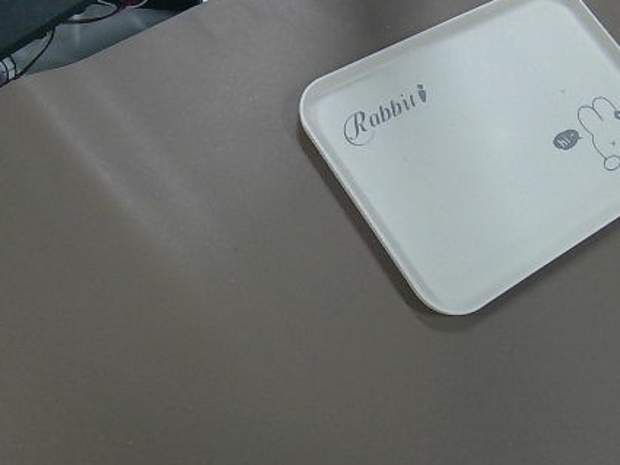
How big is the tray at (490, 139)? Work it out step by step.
Physical span ≈ 22.2 cm
Edge pixels: (430, 30), (571, 245)
Span in pixels = √((571 − 430)² + (245 − 30)²) = 257 px
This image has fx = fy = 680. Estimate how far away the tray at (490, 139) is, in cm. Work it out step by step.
Depth = focal length × physical span / span in pixels = 680 × 22.2 / 257 = 58.7 cm
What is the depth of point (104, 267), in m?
0.465
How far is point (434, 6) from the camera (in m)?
0.607
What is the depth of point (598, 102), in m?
0.605
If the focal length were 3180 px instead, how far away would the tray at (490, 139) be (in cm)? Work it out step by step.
Depth = focal length × physical span / span in pixels = 3180 × 22.2 / 257 = 274.7 cm
